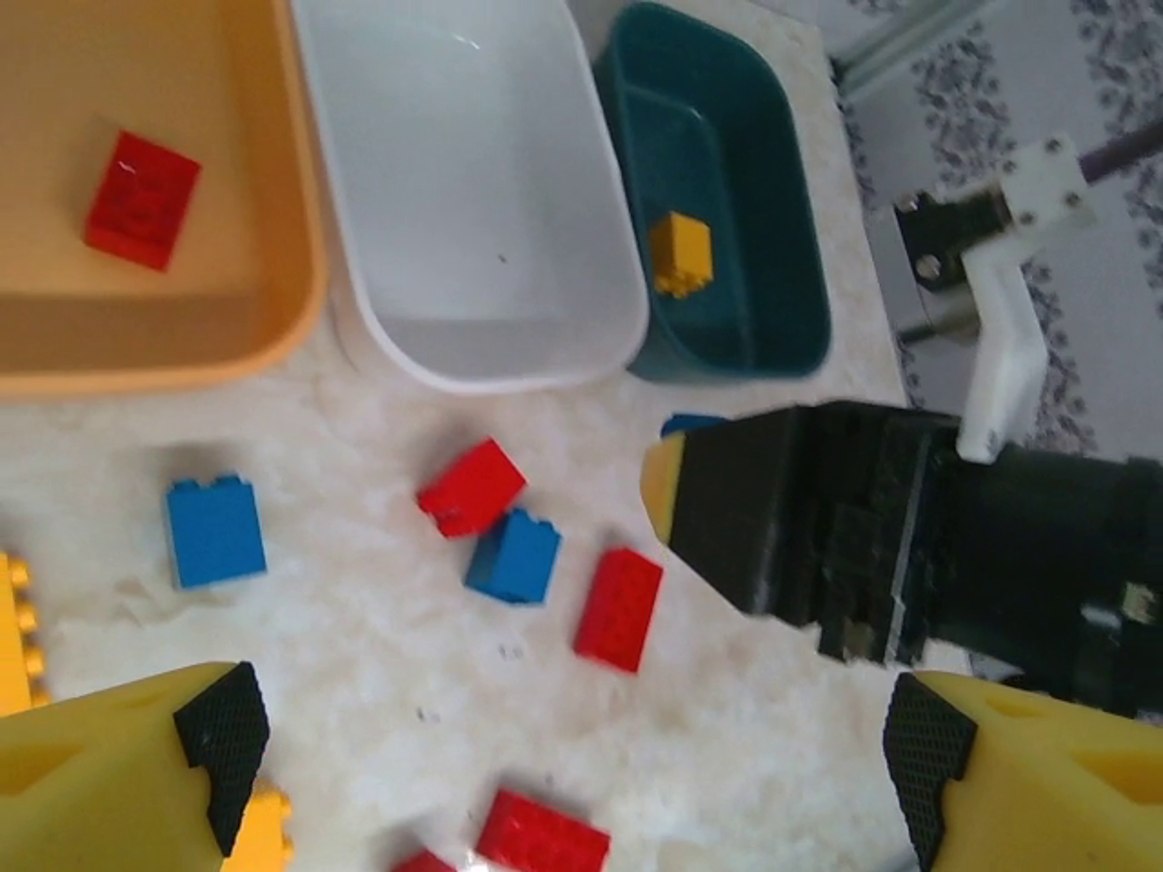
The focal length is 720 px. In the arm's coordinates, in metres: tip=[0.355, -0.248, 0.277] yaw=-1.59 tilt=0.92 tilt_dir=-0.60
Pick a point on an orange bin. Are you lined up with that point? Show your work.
Orange bin: pixel (184, 347)
Where the gripper would land if it went straight down: (210, 659)
Offset right in the picture ≈ -0.030 m
Offset up in the picture ≈ 0.131 m
Picture right, in the arm's axes = (cos(yaw), sin(yaw)) = (cos(-1.59), sin(-1.59)) = (-0.019, -1.000)
Picture up, in the arm's axes = (-sin(yaw), cos(yaw)) = (1.000, -0.019)
Move = offset right × picture right + offset up × picture up = -0.030 × (-0.019, -1.000) + 0.131 × (1.000, -0.019) = (0.132, 0.028) m
Goal = tip + move = (0.355, -0.248) + (0.132, 0.028) = (0.487, -0.220) m
Length of the move = √(0.132² + 0.028²) = 0.135 m
Lined up (within 0.02 m)? 0.135 ≥ 0.02, so no
